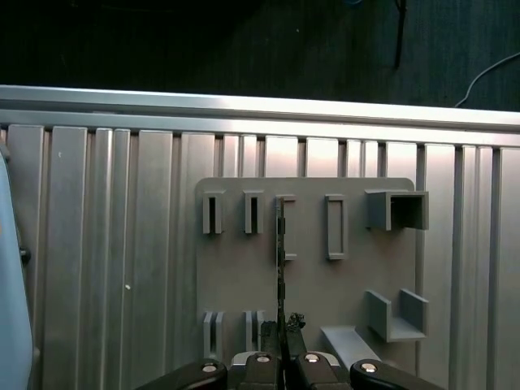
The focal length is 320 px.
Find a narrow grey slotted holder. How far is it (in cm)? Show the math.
Pixel: (351, 237)
Opposite edges: (197, 273), (414, 275)
Size in pixels = sqrt((414 - 197)^2 + (275 - 273)^2) = 217 px
True size ≈ 20.7 cm
Distance from the camera = focal length * true size / size in pixels = 320 * 20.7 / 217 = 30.5 cm
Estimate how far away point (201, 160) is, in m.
0.302
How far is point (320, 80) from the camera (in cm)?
114.5
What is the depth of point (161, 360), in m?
0.300
